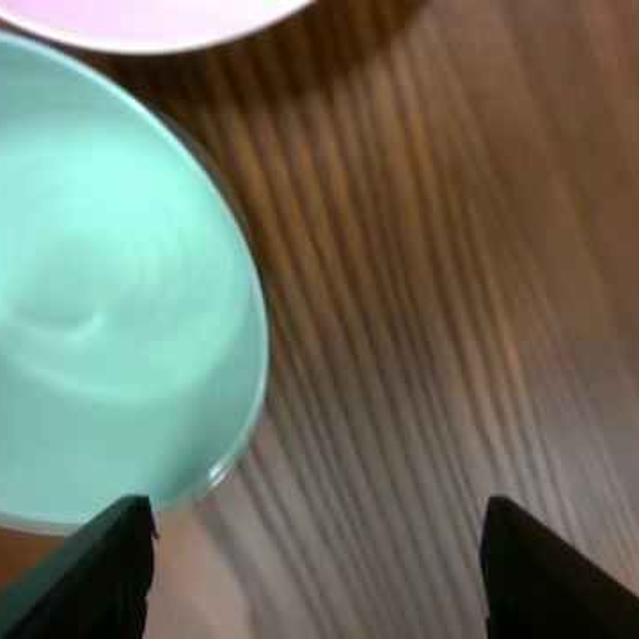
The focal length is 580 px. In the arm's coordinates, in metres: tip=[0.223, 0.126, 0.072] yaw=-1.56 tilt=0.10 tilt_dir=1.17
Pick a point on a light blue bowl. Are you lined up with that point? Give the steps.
Light blue bowl: pixel (9, 304)
Going straight down, the gripper lands at: (344, 322)
Error right in the picture ≈ -0.104 m
Error up in the picture ≈ 0.001 m
Picture right, in the arm's axes = (cos(yaw), sin(yaw)) = (cos(-1.56), sin(-1.56)) = (0.011, -1.000)
Picture up, in the arm's axes = (-sin(yaw), cos(yaw)) = (1.000, 0.011)
Move = error right × picture right + error up × picture up = -0.104 × (0.011, -1.000) + 0.001 × (1.000, 0.011) = (0.000, 0.104) m
Target = tip + move = (0.223, 0.126) + (0.000, 0.104) = (0.223, 0.230) m
Length of the move = √(0.000² + 0.104²) = 0.104 m
Lined up (within 0.02 m)? 0.104 ≥ 0.02, so no
